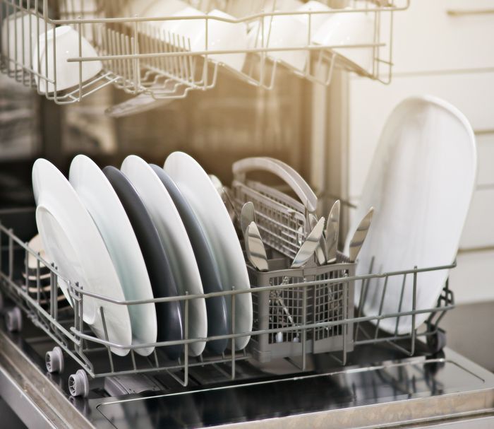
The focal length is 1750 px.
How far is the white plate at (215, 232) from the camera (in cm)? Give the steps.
Opposite edges: (173, 151), (249, 340)
Physical size across the view: about 25.0 cm
Apparent size = sqrt((249 - 173)^2 + (340 - 151)^2) = 204 px
Depth = focal length * physical size / apparent size = 1750 * 25.0 / 204 = 214.5 cm
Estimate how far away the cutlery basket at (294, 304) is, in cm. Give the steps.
Opposite edges: (252, 309), (354, 309)
Physical size across the view: about 12.5 cm
Apparent size = 354 - 252 = 102 px
Depth = focal length * physical size / apparent size = 1750 * 12.5 / 102 = 214.5 cm
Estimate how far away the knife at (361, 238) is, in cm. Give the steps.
Opposite edges: (371, 208), (349, 260)
Physical size across the view: about 7.0 cm
Apparent size = sqrt((371 - 349)^2 + (260 - 208)^2) = 56 px
Depth = focal length * physical size / apparent size = 1750 * 7.0 / 56 = 218.8 cm
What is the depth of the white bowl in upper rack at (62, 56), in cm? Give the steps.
Opposite edges: (33, 69), (95, 49)
Physical size across the view: about 8.2 cm
Apparent size = sqrt((95 - 33)^2 + (69 - 49)^2) = 65 px
Depth = focal length * physical size / apparent size = 1750 * 8.2 / 65 = 220.8 cm
